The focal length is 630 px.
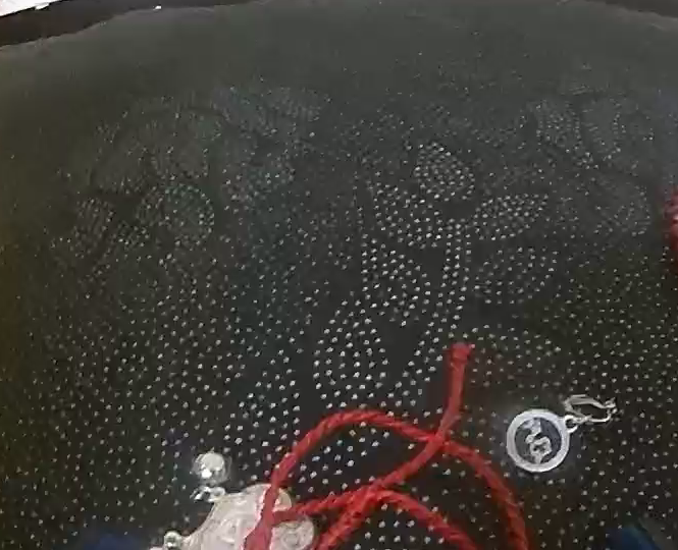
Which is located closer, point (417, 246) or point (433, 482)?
point (433, 482)

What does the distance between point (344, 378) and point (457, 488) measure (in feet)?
0.12

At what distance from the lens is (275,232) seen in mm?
171

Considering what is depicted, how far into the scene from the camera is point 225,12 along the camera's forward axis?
286 millimetres

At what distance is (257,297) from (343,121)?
0.08 meters

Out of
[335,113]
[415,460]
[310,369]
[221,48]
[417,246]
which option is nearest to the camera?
[415,460]

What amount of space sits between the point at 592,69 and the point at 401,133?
99 mm

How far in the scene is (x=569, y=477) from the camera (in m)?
0.12

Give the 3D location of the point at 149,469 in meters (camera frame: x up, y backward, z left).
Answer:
(-0.040, -0.123, 0.040)

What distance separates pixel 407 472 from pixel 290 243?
0.07 meters

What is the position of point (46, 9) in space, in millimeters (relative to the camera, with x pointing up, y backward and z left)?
(672, -1320, 714)

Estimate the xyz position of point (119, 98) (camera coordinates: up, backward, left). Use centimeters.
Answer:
(7.2, -23.3, 8.7)

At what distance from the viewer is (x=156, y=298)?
0.16 m

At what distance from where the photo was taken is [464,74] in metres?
0.23

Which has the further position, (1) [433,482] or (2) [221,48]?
(2) [221,48]

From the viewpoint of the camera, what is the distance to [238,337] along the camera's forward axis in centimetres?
14.6

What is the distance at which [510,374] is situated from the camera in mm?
136

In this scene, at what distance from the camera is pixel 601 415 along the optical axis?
0.13 m

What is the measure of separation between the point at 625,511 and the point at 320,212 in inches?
4.39

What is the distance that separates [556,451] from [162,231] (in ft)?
0.39

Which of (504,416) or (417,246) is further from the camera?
(417,246)

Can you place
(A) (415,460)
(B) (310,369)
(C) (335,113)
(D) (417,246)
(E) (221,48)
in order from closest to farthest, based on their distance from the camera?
(A) (415,460), (B) (310,369), (D) (417,246), (C) (335,113), (E) (221,48)

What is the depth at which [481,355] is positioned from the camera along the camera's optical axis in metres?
0.14
